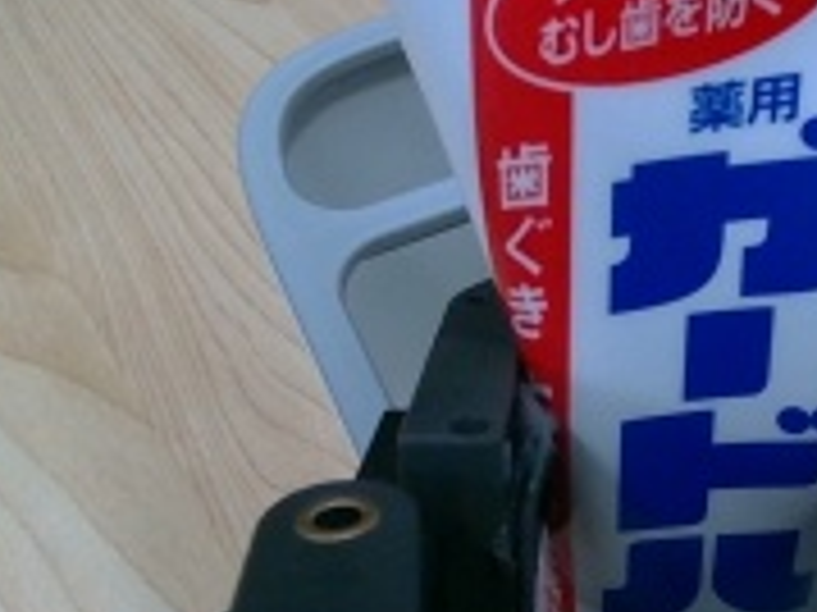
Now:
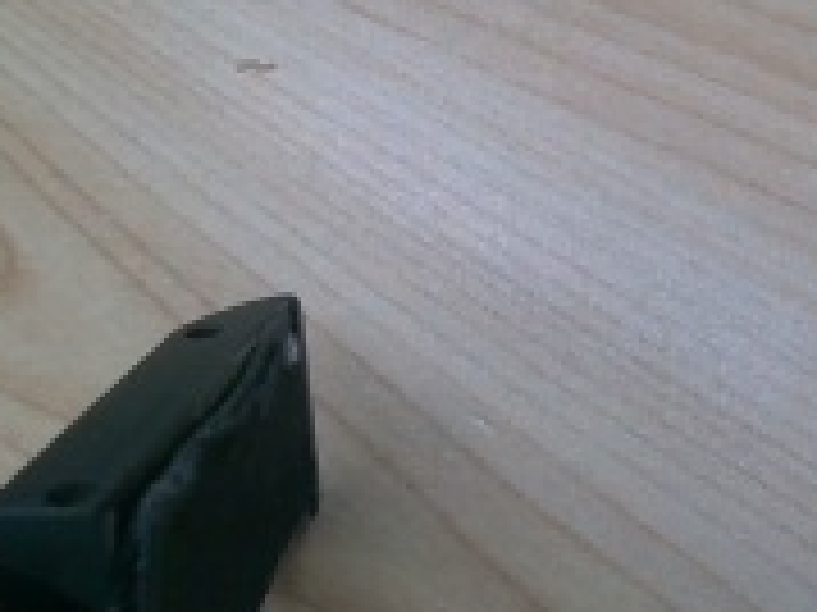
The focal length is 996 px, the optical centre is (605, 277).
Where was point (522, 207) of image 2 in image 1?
out of view
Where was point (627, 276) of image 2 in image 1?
out of view
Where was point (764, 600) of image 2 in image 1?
out of view
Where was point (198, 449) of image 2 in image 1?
on the gripper
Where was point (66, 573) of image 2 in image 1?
on the gripper
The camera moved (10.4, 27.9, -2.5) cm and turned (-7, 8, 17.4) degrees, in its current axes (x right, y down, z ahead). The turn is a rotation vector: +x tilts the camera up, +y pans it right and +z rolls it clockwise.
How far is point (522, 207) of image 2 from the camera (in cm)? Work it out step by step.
In image 1: out of view, so can't triangulate
Depth ≈ 12.1 cm
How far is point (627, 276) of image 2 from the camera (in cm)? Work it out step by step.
In image 1: out of view, so can't triangulate
Depth ≈ 11.7 cm
